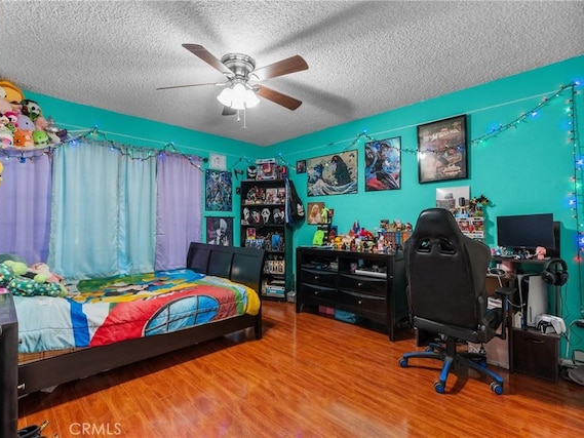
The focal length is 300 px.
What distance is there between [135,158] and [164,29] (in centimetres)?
211

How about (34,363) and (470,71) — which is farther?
(470,71)

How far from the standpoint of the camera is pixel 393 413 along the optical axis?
1878 millimetres

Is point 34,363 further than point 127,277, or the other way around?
point 127,277

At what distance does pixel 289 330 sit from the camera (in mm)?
3324

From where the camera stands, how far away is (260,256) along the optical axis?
324 centimetres

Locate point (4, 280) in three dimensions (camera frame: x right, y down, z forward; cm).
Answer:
(-208, 45, 214)

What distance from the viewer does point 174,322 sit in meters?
2.47

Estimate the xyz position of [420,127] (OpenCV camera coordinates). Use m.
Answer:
(1.46, -1.05, 3.45)

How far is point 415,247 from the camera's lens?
88.8 inches

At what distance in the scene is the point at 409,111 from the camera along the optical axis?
3.57 metres

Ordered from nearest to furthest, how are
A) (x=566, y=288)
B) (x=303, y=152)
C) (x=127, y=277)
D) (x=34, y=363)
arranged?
(x=34, y=363) → (x=566, y=288) → (x=127, y=277) → (x=303, y=152)

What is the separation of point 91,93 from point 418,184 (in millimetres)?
3722

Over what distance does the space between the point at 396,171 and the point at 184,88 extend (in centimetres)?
258

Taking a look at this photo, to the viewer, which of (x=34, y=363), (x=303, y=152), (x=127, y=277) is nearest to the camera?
(x=34, y=363)

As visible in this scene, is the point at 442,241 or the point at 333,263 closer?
the point at 442,241

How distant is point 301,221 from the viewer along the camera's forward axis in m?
4.79

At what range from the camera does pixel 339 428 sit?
1.75 metres

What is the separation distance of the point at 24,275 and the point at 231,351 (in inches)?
71.4

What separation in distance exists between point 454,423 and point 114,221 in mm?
3842

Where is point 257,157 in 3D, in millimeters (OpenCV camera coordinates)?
(-627, -1099, 5340)

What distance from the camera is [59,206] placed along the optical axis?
3.26m

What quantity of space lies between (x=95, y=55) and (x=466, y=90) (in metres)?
3.50
